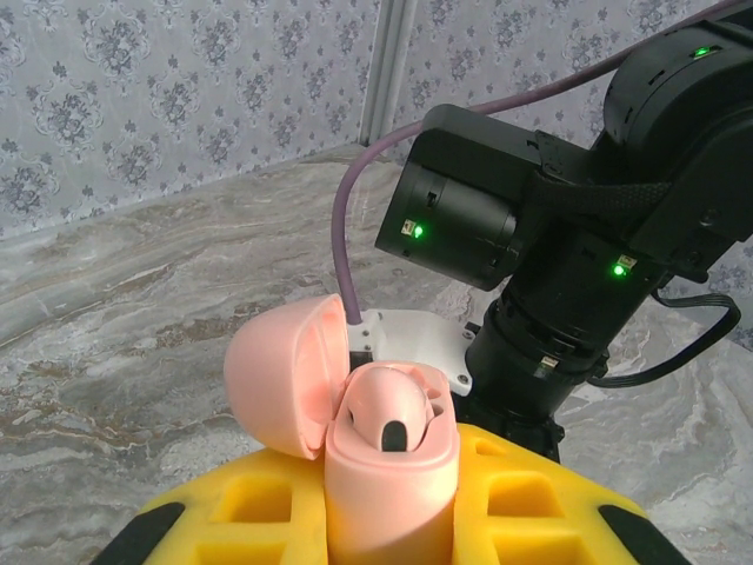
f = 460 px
For this image, determine the depth of the earbud. Tell me briefly.
Approximately 60 mm.

Before I do anything, I need to know how wide the earbud is. Tell me briefly.
About 12 mm across.

